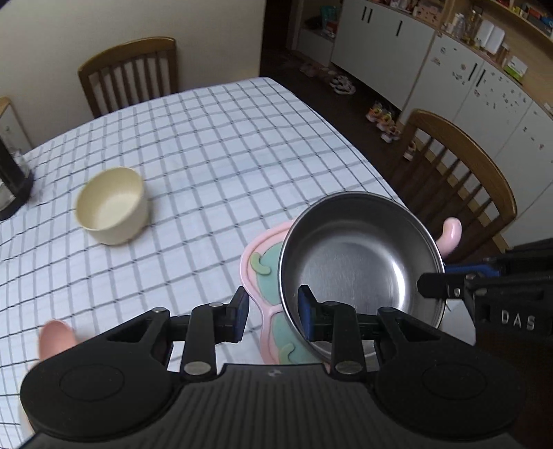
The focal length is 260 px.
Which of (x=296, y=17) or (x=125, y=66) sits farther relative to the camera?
(x=296, y=17)

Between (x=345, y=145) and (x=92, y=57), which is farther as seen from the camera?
(x=92, y=57)

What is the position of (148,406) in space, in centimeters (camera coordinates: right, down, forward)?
(-2.7, 3.9, 4.2)

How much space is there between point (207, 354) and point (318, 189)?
1.231ft

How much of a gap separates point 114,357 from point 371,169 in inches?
19.17

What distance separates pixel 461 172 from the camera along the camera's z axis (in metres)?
1.455

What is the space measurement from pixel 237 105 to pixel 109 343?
1.855ft

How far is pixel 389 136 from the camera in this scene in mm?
1765

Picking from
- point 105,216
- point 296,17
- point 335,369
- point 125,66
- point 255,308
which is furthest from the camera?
point 296,17

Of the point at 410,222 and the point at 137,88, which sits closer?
the point at 410,222

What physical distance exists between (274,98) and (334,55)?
2.197m

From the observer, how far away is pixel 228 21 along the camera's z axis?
902 mm

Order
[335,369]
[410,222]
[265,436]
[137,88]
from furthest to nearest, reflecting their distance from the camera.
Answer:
[137,88], [410,222], [335,369], [265,436]

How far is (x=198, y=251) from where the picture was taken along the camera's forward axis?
1.093 ft

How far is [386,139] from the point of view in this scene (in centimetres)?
175.6

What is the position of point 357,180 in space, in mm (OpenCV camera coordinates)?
(148, -89, 438)

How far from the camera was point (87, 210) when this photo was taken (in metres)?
0.308

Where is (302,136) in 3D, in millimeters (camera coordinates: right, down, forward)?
(56, -186, 488)

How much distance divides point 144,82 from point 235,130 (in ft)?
2.852

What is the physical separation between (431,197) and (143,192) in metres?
0.838

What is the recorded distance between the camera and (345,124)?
5.992 feet

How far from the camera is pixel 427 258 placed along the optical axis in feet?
0.514

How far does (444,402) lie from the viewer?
0.039m
